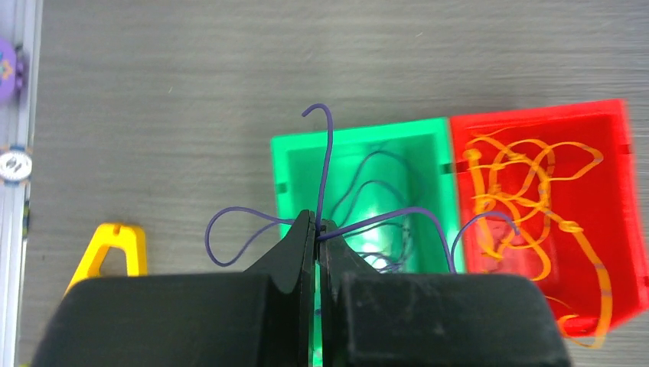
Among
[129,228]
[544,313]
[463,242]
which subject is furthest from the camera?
[129,228]

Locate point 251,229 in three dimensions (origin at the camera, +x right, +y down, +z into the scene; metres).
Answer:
(-0.067, 0.041, 0.301)

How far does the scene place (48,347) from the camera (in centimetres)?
3.0

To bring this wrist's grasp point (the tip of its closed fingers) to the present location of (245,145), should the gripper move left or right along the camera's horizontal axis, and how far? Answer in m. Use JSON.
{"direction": "left", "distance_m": 0.070}

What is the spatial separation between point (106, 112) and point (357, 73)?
0.776ft

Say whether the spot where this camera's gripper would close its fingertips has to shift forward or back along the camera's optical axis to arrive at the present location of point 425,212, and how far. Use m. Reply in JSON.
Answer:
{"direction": "forward", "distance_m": 0.086}

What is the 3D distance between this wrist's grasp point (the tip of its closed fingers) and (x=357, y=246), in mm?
153

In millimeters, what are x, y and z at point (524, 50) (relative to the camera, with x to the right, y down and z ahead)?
(184, -123, 301)

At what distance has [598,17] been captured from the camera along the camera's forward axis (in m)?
0.301

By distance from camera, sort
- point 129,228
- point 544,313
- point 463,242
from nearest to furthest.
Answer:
point 544,313 → point 463,242 → point 129,228

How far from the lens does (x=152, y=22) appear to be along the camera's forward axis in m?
0.309

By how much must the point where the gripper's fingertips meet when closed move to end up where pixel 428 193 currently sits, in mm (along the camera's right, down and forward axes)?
(80, -12, 94)

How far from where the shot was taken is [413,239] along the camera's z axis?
0.937 feet

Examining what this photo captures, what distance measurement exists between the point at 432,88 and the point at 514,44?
0.087 metres

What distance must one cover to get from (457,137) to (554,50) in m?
0.173

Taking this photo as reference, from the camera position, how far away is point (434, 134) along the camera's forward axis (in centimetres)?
22.3

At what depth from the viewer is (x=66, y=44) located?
0.310m

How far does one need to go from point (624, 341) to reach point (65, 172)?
530 mm

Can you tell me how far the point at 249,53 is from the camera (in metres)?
0.306

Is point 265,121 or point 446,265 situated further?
point 265,121

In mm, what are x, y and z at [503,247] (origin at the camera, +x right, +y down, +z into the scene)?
(159, 56, 290)

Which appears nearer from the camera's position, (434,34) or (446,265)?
(446,265)

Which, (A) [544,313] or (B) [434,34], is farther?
(B) [434,34]

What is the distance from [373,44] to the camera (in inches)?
11.98

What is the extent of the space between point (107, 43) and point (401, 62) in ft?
0.908

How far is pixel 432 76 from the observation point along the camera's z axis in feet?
0.991

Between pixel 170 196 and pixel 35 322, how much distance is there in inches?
6.69
